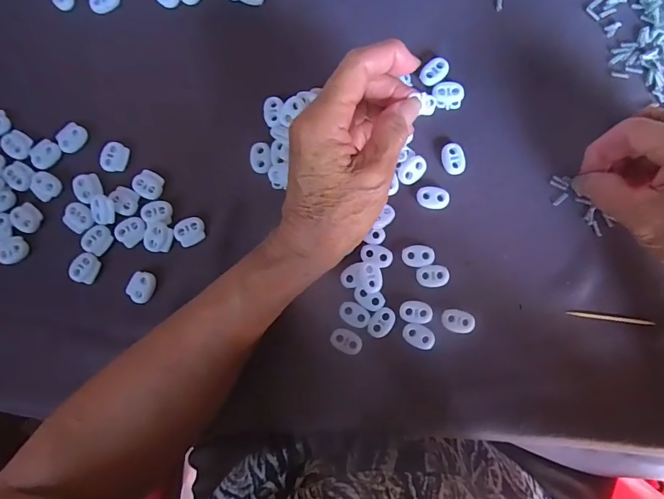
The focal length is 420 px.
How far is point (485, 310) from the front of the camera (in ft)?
0.968

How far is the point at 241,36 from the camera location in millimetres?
316

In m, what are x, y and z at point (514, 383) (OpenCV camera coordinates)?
(0.127, 0.093, 0.289)

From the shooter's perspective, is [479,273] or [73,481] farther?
[479,273]

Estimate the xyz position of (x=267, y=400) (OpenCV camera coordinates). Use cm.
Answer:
(-5.8, 13.4, 37.2)

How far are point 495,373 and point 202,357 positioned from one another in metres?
0.196

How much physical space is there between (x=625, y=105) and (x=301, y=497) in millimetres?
354

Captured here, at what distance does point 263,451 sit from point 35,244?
244mm

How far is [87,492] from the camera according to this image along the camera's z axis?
0.243m

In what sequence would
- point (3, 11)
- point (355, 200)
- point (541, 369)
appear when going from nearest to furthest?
1. point (355, 200)
2. point (541, 369)
3. point (3, 11)

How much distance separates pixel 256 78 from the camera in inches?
12.32

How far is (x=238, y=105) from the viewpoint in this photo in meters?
0.311

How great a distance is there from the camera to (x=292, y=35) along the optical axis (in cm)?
31.6

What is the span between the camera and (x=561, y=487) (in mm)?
361

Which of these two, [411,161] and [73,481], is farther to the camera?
[411,161]

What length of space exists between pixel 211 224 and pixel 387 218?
0.130 meters

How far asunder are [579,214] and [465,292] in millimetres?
99

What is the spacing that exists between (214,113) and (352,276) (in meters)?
0.160

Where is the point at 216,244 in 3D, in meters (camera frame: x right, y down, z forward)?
(-0.085, -0.004, 0.306)

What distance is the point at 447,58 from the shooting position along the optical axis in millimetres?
311

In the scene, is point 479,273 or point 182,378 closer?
point 182,378

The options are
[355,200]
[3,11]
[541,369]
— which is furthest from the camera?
[3,11]

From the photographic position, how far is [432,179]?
0.991ft
